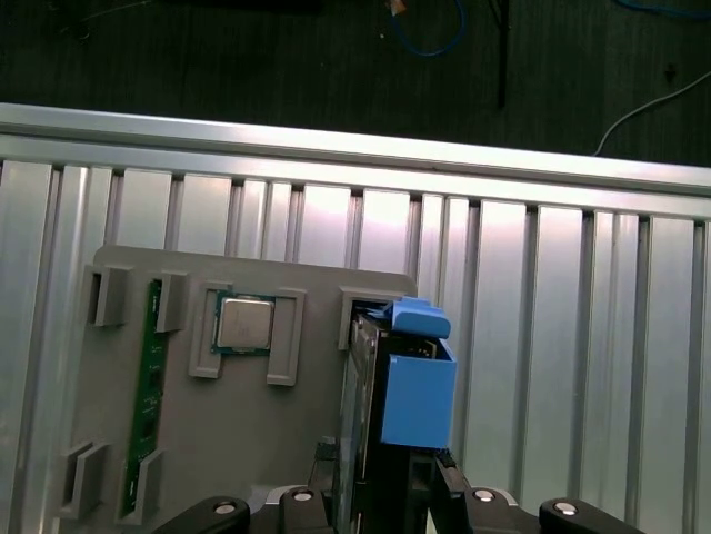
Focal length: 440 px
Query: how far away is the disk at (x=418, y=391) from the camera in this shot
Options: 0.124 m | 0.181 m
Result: 0.124 m
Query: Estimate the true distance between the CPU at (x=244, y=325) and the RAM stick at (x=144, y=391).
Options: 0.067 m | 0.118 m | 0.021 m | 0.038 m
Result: 0.067 m
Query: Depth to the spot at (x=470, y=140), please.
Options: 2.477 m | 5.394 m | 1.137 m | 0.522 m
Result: 1.137 m
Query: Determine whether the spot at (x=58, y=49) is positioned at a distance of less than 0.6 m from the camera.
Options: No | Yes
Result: No
